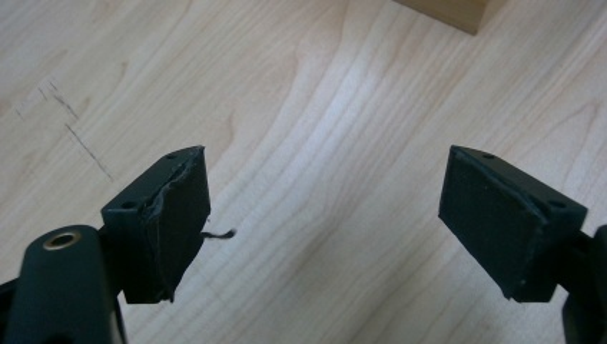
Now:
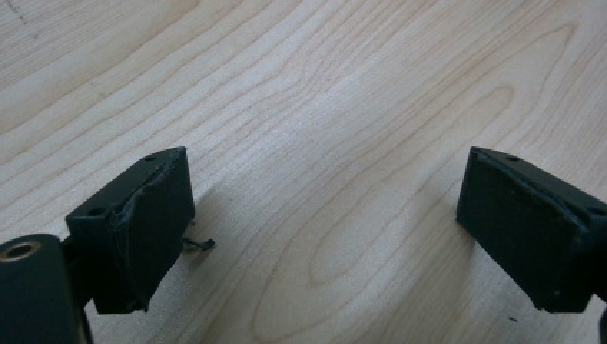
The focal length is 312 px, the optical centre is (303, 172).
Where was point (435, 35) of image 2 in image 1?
[447, 138]
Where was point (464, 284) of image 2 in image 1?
out of view
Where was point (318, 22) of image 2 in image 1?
[335, 142]
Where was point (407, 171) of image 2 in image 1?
[428, 293]
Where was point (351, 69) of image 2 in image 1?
[369, 189]
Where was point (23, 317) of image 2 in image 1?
on the gripper
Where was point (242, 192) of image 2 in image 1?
[289, 323]
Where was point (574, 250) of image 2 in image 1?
on the gripper
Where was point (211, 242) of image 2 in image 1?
moved
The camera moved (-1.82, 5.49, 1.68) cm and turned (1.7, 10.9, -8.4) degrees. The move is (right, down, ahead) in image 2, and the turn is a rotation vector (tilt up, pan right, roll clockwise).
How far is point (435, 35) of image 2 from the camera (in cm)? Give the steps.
In image 1: (447, 138)
Lens distortion: small
With the camera's turn undone = (447, 138) rotated by (-1.7, -10.9, 8.4) degrees = (383, 165)
Parallax in y = 165 − 35 = 130 px
Pixels from centre = 165 − 172 = -7 px
Depth = (focal length × move down − pixels from centre × move ahead) / parallax = (312 × 5.49 − (-7) × 1.68) / 130 = (1712.88 − (-11.76)) / 130 = 1724.64 / 130 = 13.3 cm
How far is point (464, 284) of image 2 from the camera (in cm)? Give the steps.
In image 1: out of view, so can't triangulate
Depth ≈ 9.1 cm
